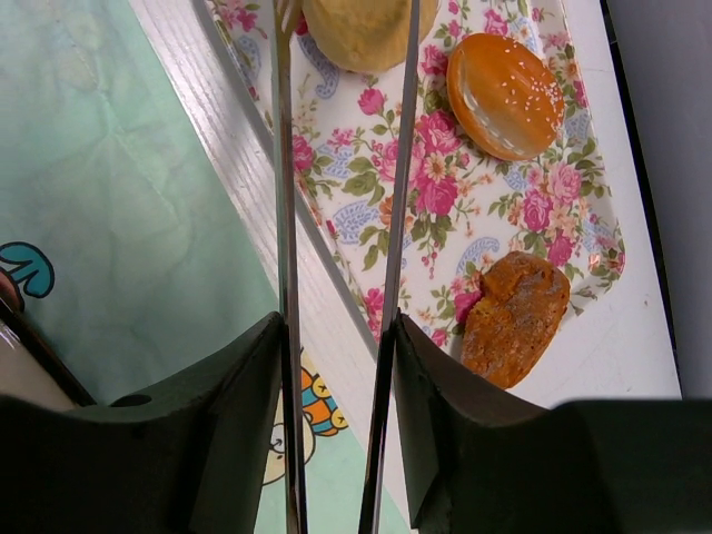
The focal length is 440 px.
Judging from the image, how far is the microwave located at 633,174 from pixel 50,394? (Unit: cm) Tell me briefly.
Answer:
I can't find the microwave in this picture.
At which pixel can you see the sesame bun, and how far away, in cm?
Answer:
506,95, 23.1 centimeters
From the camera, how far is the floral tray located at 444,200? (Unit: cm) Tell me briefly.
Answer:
Approximately 27.3 centimeters.
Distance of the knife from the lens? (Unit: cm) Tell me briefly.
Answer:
I can't see the knife here.
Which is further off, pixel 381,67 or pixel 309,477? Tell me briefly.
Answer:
Pixel 309,477 is farther.
